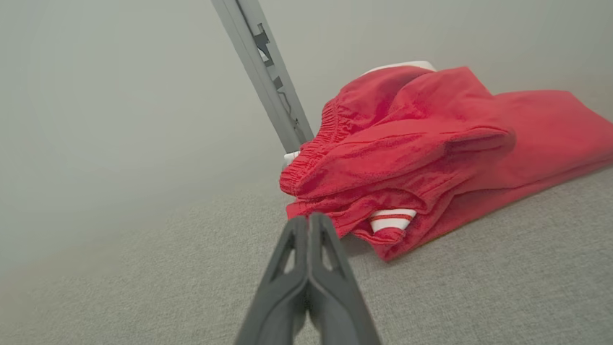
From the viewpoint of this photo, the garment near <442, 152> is 22.2cm away.
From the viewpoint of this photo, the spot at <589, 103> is 28.7cm away.
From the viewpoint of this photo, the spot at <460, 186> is 23.3cm away.
